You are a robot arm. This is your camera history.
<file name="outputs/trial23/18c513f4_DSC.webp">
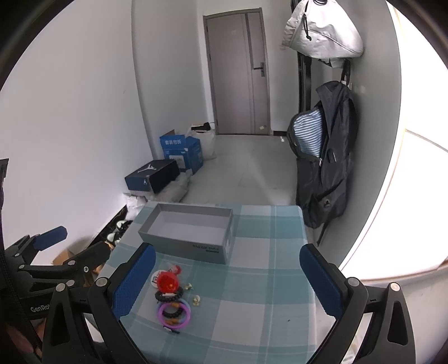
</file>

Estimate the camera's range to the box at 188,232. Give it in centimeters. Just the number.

38.4

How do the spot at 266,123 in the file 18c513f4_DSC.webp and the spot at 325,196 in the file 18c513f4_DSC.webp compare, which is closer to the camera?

spot at 325,196 in the file 18c513f4_DSC.webp

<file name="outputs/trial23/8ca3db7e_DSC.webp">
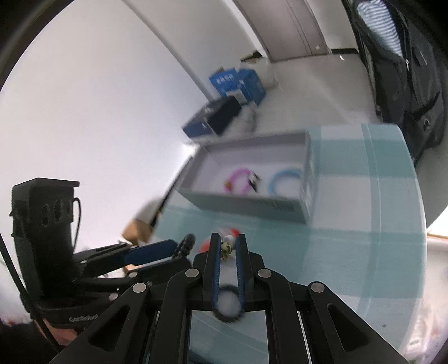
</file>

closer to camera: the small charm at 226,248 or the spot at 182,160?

small charm at 226,248

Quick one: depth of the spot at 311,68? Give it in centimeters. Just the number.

125.5

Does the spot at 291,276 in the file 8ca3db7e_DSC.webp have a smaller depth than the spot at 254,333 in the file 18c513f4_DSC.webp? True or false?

True.

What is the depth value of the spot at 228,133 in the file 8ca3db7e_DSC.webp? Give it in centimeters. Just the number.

99.0

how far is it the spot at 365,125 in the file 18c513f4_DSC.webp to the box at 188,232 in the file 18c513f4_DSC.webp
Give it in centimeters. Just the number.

53.2

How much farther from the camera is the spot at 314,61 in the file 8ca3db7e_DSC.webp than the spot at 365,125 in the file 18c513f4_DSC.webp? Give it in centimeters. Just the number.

101.7

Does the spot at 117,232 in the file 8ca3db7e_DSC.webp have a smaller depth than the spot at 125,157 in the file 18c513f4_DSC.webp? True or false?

True.

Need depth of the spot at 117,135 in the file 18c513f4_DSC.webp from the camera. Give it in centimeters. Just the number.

96.7

